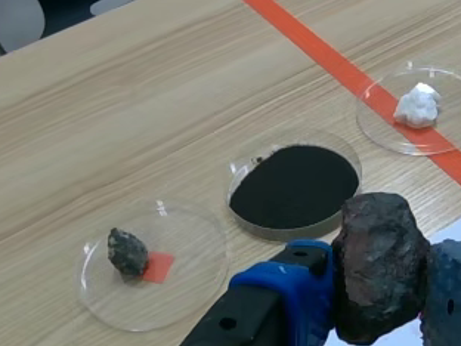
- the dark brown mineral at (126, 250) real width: 2 centimetres
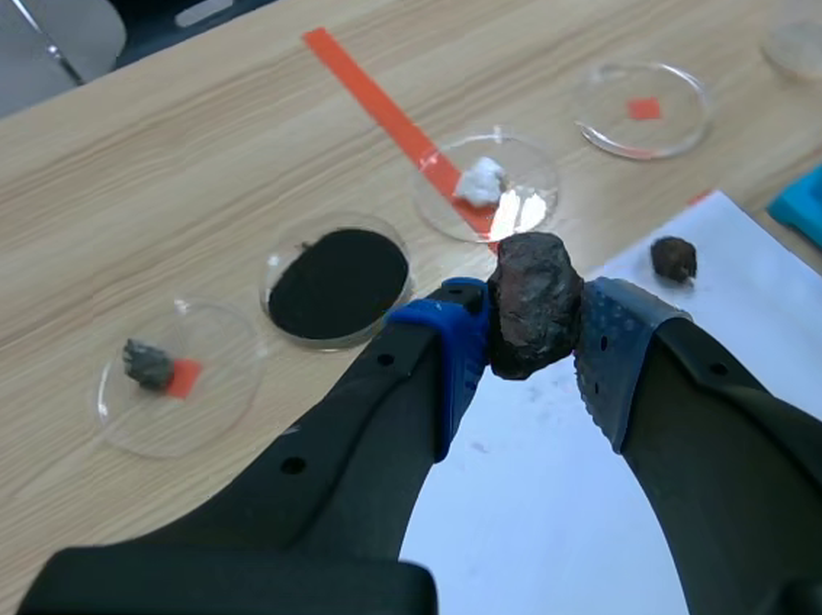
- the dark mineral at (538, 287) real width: 2 centimetres
